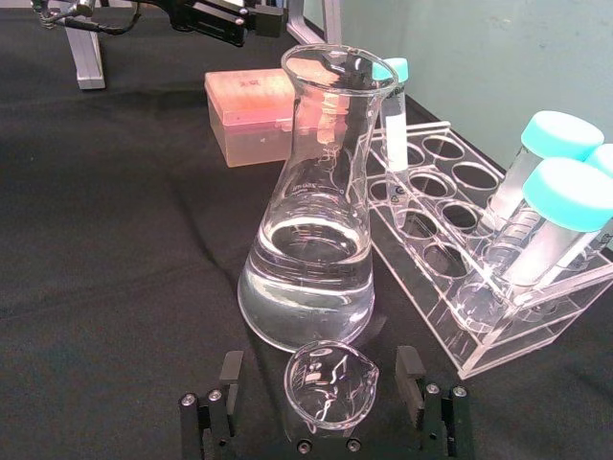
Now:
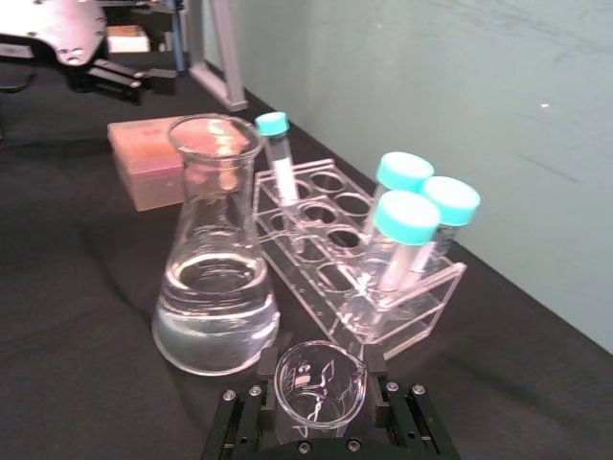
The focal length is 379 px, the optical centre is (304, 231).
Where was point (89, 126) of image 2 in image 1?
[185, 78]
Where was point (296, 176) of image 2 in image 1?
[408, 138]
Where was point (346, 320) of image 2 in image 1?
[456, 312]
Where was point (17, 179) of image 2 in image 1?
[117, 127]
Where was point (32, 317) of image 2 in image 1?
[121, 264]
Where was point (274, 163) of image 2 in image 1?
[386, 120]
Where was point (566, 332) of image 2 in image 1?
out of view
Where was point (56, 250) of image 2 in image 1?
[147, 199]
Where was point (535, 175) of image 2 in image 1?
out of view
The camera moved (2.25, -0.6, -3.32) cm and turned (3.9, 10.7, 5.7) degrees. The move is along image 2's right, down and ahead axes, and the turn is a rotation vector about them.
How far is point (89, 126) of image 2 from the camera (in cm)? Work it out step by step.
Same point in image 1: (185, 78)
Lens distortion: small
With the camera's turn undone = (185, 78) rotated by (-3.9, -10.7, -5.7) degrees = (91, 113)
Disparity in y = 113 - 126 = -13 px
Pixels from centre = 113 - 231 = -118 px
Depth = (focal length · move down - pixels from centre · move ahead) / disparity = (379 · (-0.6) - (-118) · (-3.32)) / (-13) = (-227.4 - 391.76) / (-13) = -619.16 / (-13) = 47.6 cm
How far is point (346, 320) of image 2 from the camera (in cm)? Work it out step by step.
Same point in image 1: (456, 312)
Lens distortion: small
With the camera's turn undone = (456, 312) rotated by (-3.9, -10.7, -5.7) degrees = (389, 322)
Disparity in x = 389 - 346 = 43 px
Pixels from centre = 389 - 304 = 85 px
Depth = (focal length · move right - pixels from centre · move ahead) / disparity = (379 · 2.25 - 85 · (-3.32)) / 43 = (852.75 - (-282.2)) / 43 = 1134.95 / 43 = 26.4 cm
